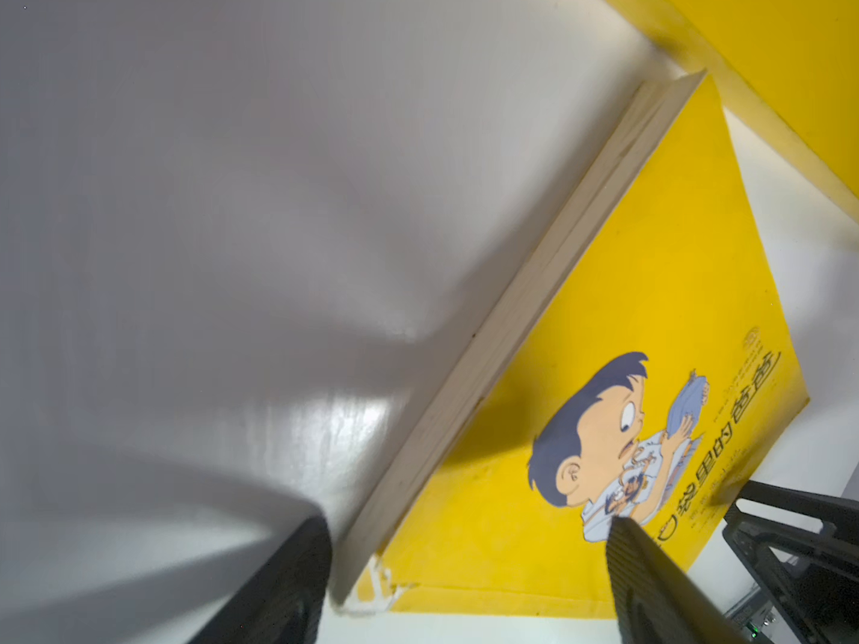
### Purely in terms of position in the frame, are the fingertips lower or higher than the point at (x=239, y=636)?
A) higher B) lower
A

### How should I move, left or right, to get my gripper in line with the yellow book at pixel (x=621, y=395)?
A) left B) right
B

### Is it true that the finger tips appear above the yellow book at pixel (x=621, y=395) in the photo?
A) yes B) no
B

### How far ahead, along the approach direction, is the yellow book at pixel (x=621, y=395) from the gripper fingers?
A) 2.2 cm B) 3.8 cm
B

